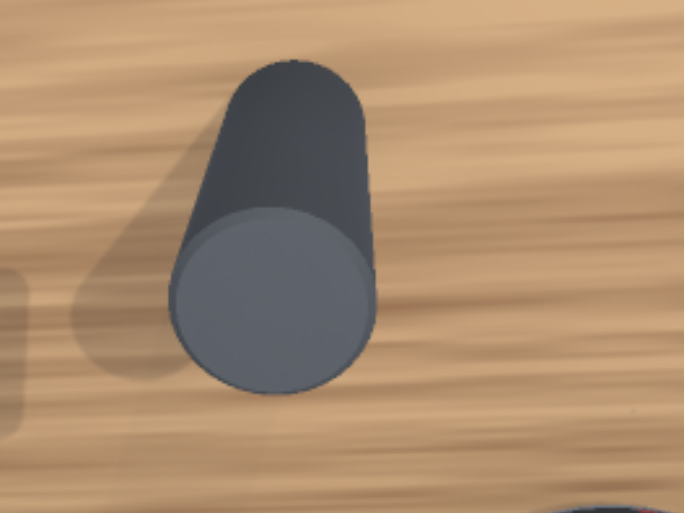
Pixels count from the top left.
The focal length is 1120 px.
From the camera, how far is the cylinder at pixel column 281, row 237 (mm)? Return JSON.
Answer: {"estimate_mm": 123}
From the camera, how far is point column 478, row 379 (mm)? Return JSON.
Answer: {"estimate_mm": 210}
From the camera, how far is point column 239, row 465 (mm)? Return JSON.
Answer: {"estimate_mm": 218}
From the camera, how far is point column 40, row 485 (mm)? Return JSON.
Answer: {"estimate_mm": 220}
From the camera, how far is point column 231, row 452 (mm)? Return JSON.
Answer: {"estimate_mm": 217}
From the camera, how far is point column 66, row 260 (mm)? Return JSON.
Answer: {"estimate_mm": 201}
